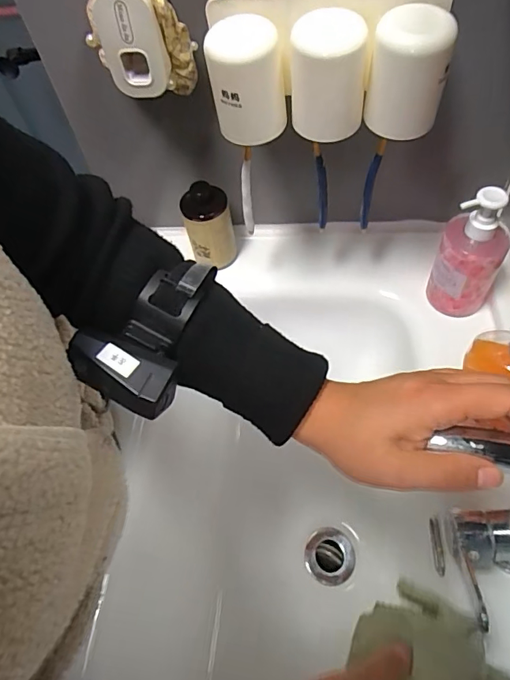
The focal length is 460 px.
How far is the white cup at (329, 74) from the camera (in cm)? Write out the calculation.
Opposite edges: (329, 7), (329, 143)
Physical size ~ 11.7 cm
Size in the image = 143 - 7 = 136 px
Distance from the camera = focal length * physical size / size in the image = 460 * 11.7 / 136 = 39.6 cm
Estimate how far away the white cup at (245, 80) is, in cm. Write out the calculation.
Opposite edges: (236, 14), (256, 146)
Physical size ~ 11.6 cm
Size in the image = sqrt((256 - 236)**2 + (146 - 14)**2) = 134 px
Distance from the camera = focal length * physical size / size in the image = 460 * 11.6 / 134 = 39.8 cm
